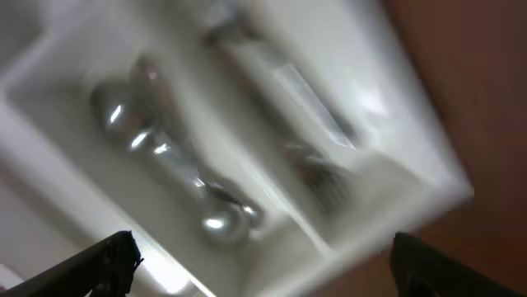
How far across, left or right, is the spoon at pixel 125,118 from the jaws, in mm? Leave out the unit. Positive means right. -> -118
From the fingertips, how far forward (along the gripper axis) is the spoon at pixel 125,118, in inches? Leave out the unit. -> 5.7
